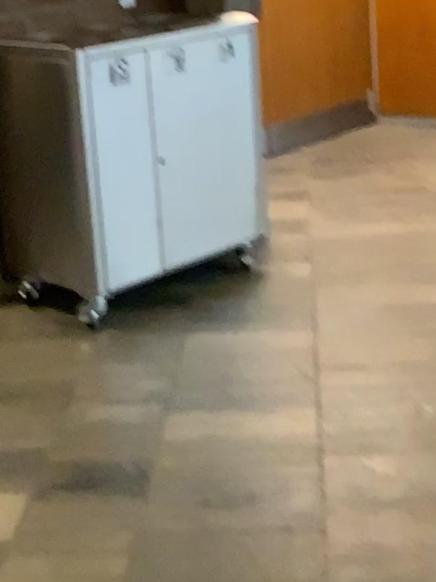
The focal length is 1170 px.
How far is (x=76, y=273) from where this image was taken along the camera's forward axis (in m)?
4.16

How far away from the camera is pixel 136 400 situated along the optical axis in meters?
3.62

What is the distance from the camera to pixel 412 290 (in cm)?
436

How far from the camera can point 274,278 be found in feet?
15.0

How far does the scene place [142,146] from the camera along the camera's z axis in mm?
4151

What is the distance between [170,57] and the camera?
164 inches

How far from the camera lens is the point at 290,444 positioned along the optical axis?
328 centimetres

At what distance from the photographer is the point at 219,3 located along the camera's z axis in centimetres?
483

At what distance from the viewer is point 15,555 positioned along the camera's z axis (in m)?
2.85
